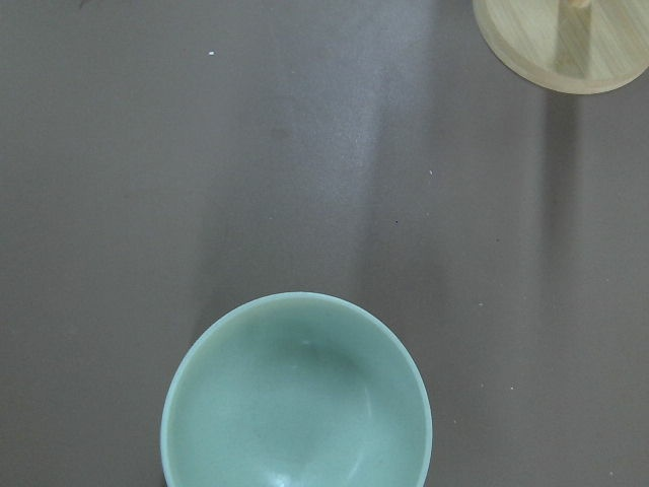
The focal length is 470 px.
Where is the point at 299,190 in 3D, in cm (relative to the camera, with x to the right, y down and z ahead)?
(-1.8, -3.6, 32.2)

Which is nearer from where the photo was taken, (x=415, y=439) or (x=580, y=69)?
(x=415, y=439)

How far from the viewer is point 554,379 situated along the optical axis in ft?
0.984

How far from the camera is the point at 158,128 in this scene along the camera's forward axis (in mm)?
328

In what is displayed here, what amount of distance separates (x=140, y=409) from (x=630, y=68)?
413 mm

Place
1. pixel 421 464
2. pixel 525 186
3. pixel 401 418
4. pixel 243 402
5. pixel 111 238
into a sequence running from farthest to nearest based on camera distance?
pixel 525 186
pixel 111 238
pixel 243 402
pixel 401 418
pixel 421 464

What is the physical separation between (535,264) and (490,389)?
89 mm

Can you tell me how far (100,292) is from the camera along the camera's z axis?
0.984ft

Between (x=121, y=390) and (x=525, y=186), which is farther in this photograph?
(x=525, y=186)

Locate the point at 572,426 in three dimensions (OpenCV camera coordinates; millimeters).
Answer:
(155, 116, 294)

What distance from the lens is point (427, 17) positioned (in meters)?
0.359

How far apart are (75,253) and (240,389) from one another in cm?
14.0

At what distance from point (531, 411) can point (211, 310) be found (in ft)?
0.697

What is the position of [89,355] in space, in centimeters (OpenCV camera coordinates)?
(-14.6, 7.0, 29.1)

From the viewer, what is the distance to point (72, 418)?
28.2 cm

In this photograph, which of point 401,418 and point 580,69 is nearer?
point 401,418

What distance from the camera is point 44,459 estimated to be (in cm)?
27.6

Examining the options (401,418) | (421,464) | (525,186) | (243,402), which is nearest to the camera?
(421,464)

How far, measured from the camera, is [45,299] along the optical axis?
0.297m

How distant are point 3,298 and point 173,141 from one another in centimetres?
14.8

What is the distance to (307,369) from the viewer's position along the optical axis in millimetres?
290

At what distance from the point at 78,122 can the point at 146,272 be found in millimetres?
119

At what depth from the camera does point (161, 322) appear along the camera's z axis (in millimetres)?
297
